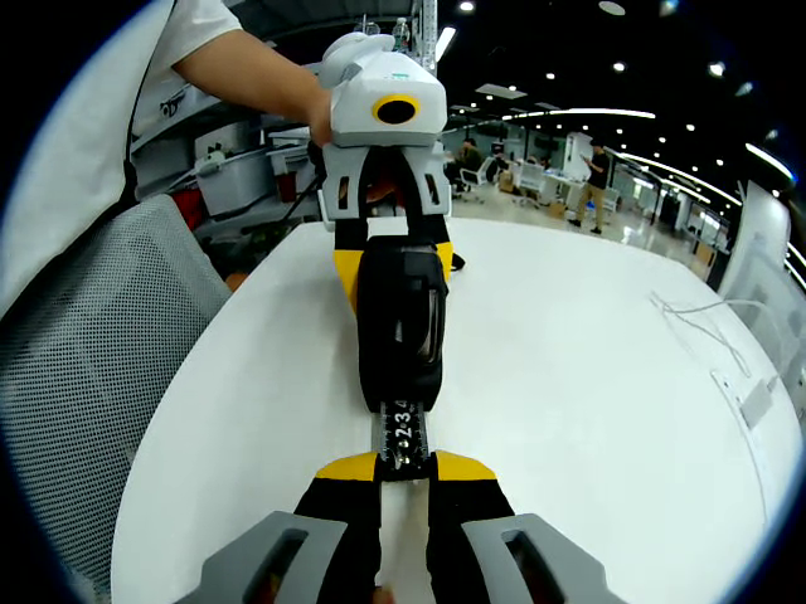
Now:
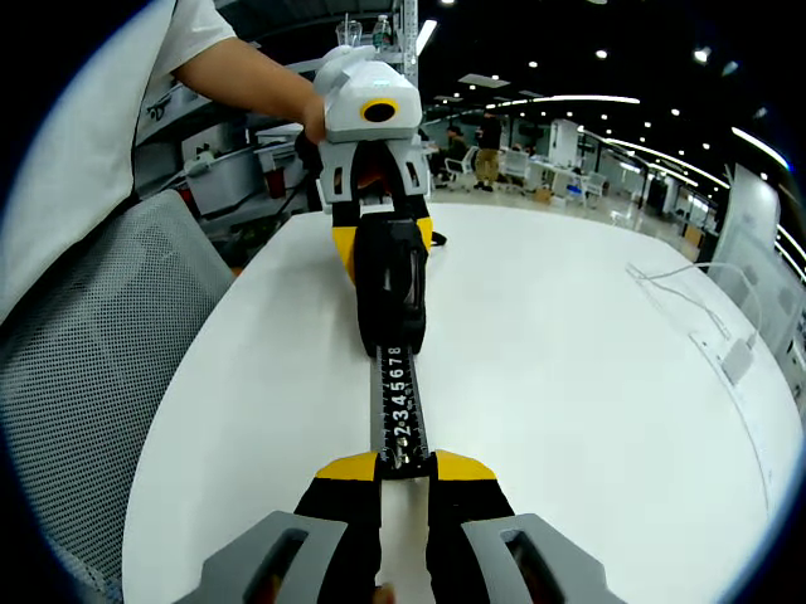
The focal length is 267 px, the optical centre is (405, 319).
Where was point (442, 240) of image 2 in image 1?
[461, 264]
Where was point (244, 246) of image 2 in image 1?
[253, 249]
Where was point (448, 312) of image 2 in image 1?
[464, 353]
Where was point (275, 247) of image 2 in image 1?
[276, 260]
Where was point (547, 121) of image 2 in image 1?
[562, 134]
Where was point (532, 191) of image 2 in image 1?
[546, 205]
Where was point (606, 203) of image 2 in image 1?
[619, 218]
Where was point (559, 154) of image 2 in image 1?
[574, 168]
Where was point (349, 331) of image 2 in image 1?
[349, 368]
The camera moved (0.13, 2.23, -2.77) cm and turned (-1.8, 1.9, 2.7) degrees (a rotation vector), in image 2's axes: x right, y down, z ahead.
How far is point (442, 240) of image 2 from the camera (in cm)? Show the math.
Match in image 1: (461, 264)
Lens distortion: small
Corrected for the turn = (461, 264) rotated by (1.8, -1.9, -2.7) degrees = (449, 253)
Shift in y = 253 - 240 = 13 px
Pixels from centre = 253 - 319 = -66 px
Depth = (focal length × move down - pixels from centre × move ahead) / shift = (267 × 2.23 - (-66) × (-2.77)) / 13 = (595.41 - 182.82) / 13 = 412.59 / 13 = 31.7 cm
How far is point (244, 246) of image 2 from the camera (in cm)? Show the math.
Match in image 1: (253, 249)
Lens distortion: too large to triangulate
Depth ≈ 134.0 cm
